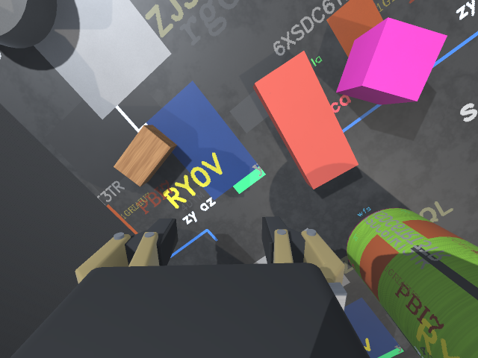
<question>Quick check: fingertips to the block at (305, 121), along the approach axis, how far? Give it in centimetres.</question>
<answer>around 2.1 cm</answer>
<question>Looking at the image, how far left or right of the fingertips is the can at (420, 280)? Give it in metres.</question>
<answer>0.105 m to the right</answer>
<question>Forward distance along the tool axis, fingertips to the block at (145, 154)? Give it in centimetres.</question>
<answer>around 2.6 cm</answer>
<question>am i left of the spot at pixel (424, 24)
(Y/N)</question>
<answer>Y</answer>
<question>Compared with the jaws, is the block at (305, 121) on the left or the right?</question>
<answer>right</answer>
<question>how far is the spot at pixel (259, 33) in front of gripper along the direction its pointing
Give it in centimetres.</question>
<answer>around 3.9 cm</answer>
